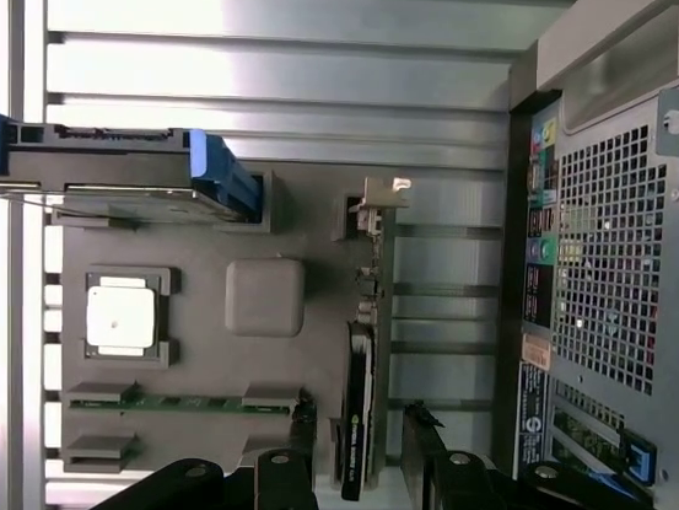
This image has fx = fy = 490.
what depth is the spot at <216, 365> at
(in millimeters) Reply in plain English. The camera is separated from the spot at <216, 365> by 320 mm.
Depth of the spot at <507, 374> from the viewer? (in millimeters) Reply in plain English. The distance from the camera to the spot at <507, 374> is 314 mm.
Need to know the nearer one: the spot at <669, 85> or the spot at <22, 42>. Reply in plain English. Of the spot at <22, 42> and the spot at <669, 85>, the one nearer the lens is the spot at <669, 85>.
distance from camera to the spot at <644, 446>? (in millimeters) Reply in plain English. The camera sees the spot at <644, 446> at a depth of 187 mm.
